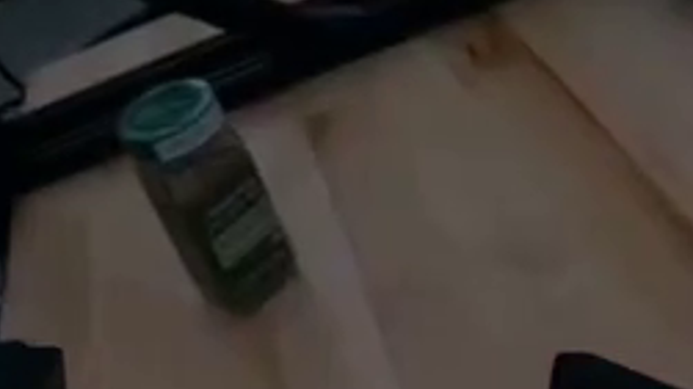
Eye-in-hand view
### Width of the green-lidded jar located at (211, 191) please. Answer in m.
Around 0.047 m, I'd say.

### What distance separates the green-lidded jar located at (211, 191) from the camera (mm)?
The camera is 392 mm from the green-lidded jar located at (211, 191).

